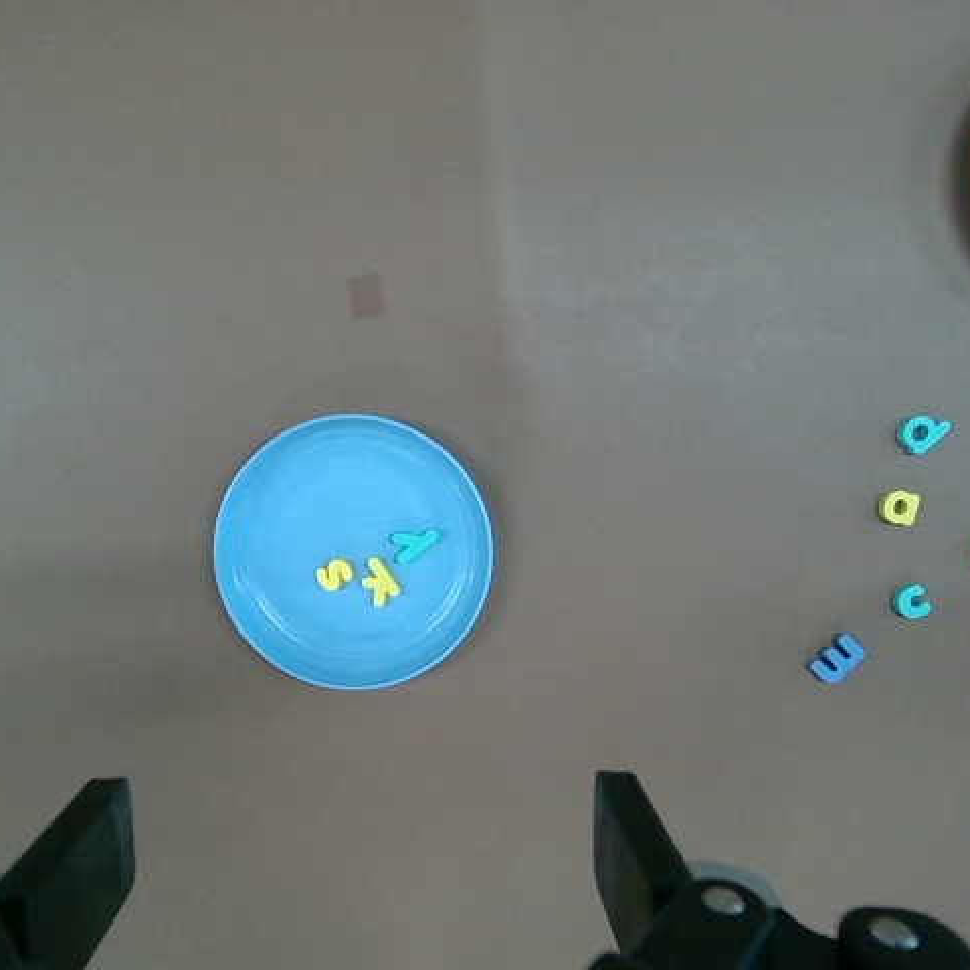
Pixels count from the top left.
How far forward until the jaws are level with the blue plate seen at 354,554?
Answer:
40.9 cm
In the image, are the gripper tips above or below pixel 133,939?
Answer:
Above
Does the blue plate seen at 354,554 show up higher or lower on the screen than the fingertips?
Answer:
Higher
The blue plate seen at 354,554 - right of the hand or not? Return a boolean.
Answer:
False
